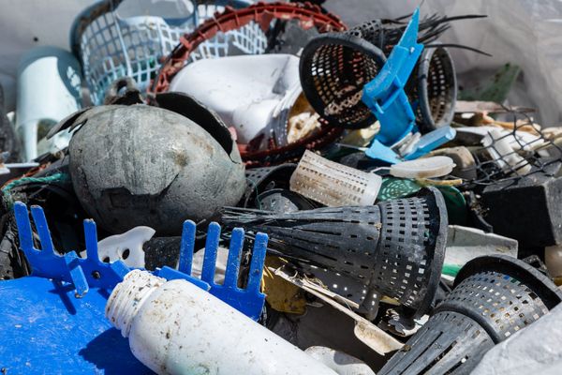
**Which object has the greater depth, the bright blue plastic fragment seen at 117,269 or the teal plastic object seen at 398,102? Reply in plain English.**
Looking at the bright blue plastic fragment seen at 117,269 and the teal plastic object seen at 398,102, the one further back is the teal plastic object.

**The teal plastic object seen at 398,102 from the surface at 293,232, distance? Reply in plain English.**
The real-world distance between the teal plastic object seen at 398,102 and the surface at 293,232 is approximately 28.0 cm.

**Now find how far the white plastic fragment seen at 245,91 is from the round plastic lid seen at 423,168. Reply in plain English.**
The white plastic fragment seen at 245,91 lies at a distance from the round plastic lid seen at 423,168 of about 33.1 cm.

